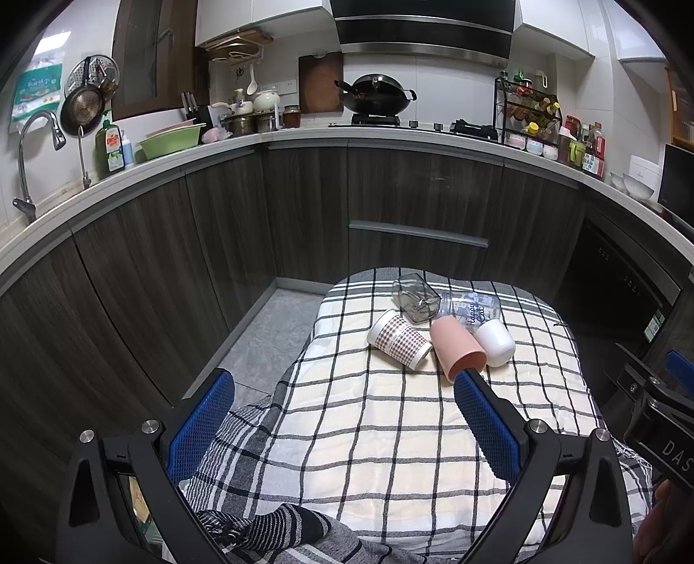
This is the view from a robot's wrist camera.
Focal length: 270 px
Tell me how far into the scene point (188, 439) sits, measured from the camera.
6.5 centimeters
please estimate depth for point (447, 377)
37.4 centimeters
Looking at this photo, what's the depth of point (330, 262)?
122.4 centimeters
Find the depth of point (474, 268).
103.2 centimeters
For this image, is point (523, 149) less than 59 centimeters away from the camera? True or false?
False
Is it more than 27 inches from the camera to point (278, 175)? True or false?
True
